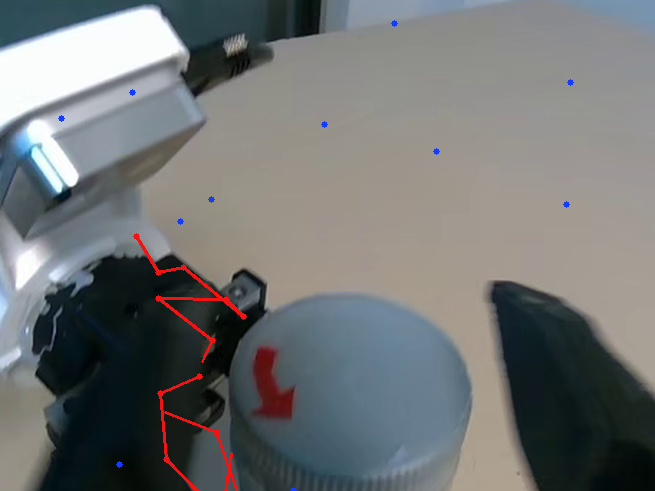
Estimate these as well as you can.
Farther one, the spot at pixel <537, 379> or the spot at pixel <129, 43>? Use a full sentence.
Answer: Between the spot at pixel <129, 43> and the spot at pixel <537, 379>, the one that lies farther from the camera is the spot at pixel <129, 43>.
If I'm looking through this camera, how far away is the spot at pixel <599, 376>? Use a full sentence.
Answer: The range from the camera to the spot at pixel <599, 376> is 9.1cm.
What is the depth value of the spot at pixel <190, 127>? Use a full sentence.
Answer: The camera is separated from the spot at pixel <190, 127> by 15.6cm.
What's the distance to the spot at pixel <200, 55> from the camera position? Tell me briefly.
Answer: The spot at pixel <200, 55> sits 17.7cm from the camera.
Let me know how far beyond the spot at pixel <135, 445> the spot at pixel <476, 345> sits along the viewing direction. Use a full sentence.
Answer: The spot at pixel <476, 345> sits deeper in the scene than the spot at pixel <135, 445>, by 30.2cm.
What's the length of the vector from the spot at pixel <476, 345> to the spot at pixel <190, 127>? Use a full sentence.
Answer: The actual distance between the spot at pixel <476, 345> and the spot at pixel <190, 127> is close to 28.0cm.
